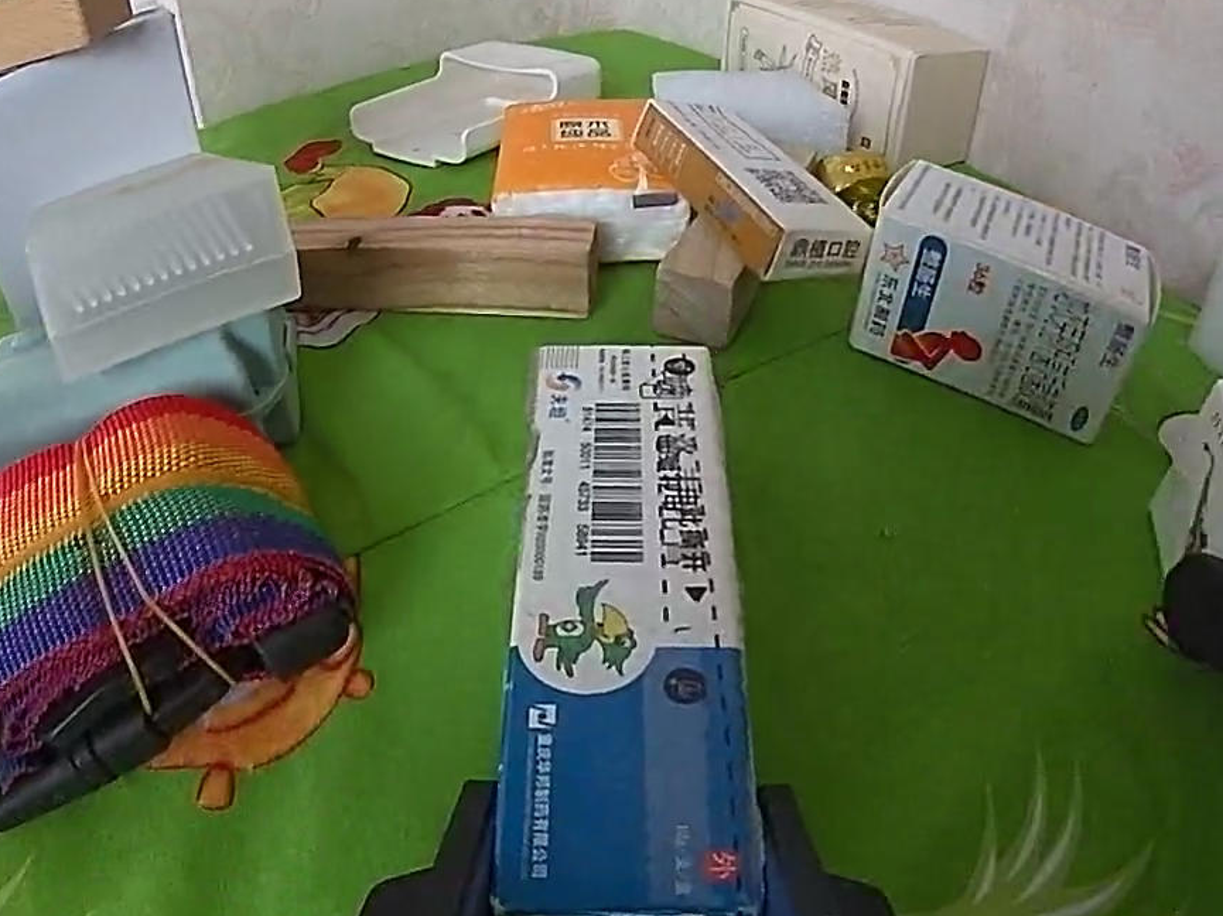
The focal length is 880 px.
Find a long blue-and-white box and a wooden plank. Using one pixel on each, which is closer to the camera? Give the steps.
Long blue-and-white box: at (627, 626), depth ≈ 12.3 cm
Wooden plank: at (447, 269), depth ≈ 20.6 cm
Compare the depths: 12.3 < 20.6
Closer: long blue-and-white box
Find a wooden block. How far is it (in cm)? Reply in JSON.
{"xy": [19, 21], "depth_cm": 13.4}
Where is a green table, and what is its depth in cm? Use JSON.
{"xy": [921, 527], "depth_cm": 17.1}
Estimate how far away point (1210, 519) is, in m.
0.143
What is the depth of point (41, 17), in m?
0.134
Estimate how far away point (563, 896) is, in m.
0.098
